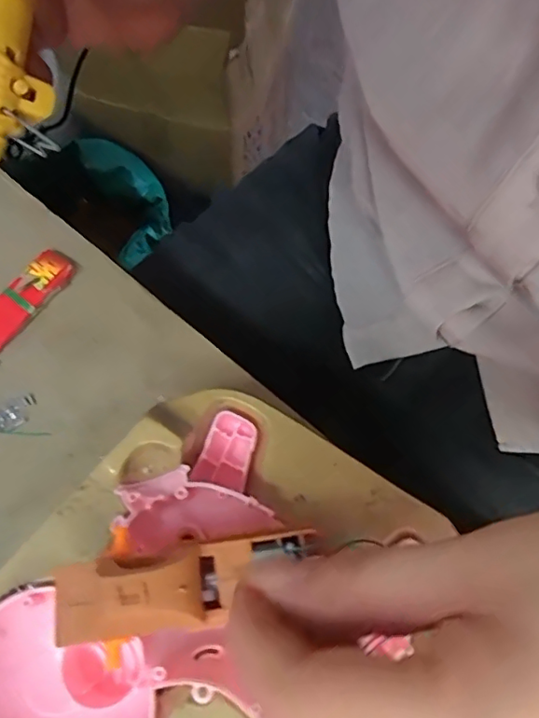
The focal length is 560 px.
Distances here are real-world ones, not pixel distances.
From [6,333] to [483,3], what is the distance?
263 mm

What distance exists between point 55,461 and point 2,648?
0.086 metres

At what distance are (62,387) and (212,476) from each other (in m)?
0.097

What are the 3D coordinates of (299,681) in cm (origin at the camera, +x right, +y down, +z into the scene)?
(0.6, 6.3, 11.3)

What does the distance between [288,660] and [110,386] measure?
7.85 inches

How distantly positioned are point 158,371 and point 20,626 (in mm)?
126

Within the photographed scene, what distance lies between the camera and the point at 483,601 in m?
0.114

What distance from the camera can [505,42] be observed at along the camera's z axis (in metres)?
0.178

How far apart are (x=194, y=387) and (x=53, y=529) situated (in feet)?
0.326

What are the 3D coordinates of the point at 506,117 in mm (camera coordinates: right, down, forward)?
(77, -79, 177)

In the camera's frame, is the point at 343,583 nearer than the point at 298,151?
Yes

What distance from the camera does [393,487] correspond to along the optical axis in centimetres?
24.4

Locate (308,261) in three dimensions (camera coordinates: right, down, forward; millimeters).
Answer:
(29, -75, 422)

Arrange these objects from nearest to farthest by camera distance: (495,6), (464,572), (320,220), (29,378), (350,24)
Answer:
(464,572) → (495,6) → (350,24) → (29,378) → (320,220)

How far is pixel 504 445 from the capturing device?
32.2 cm

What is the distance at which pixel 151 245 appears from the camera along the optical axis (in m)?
0.737

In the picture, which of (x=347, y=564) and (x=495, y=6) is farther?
(x=495, y=6)

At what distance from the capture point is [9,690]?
212mm

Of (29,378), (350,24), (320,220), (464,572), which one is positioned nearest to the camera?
(464,572)

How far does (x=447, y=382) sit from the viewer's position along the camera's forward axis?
311 mm

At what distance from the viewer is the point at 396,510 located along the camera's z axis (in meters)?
0.242

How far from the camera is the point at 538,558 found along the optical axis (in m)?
0.115

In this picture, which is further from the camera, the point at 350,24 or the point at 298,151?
the point at 298,151
